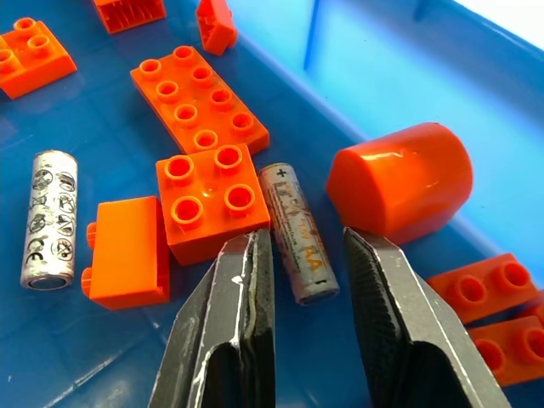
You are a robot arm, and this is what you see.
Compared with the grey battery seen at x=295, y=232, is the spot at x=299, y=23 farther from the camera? Yes
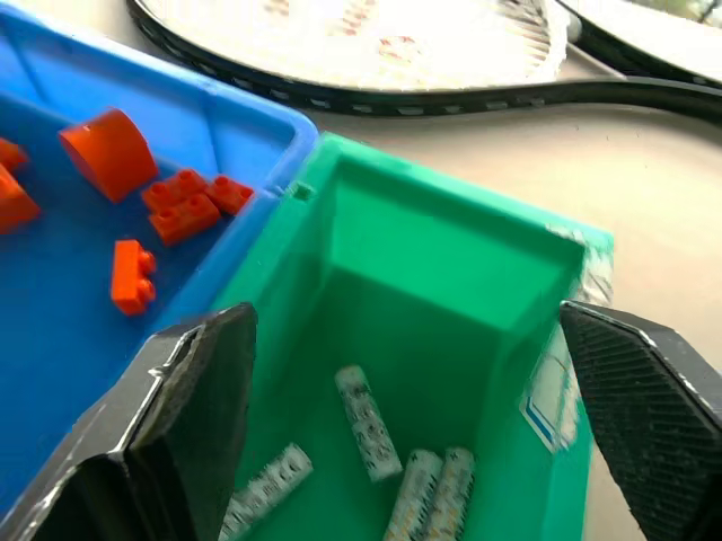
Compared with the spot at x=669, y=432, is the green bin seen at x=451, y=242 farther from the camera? Yes
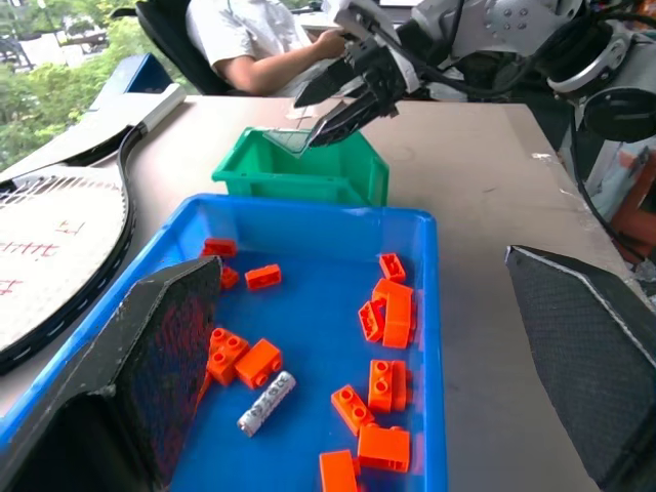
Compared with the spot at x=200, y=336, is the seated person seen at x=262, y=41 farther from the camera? Yes
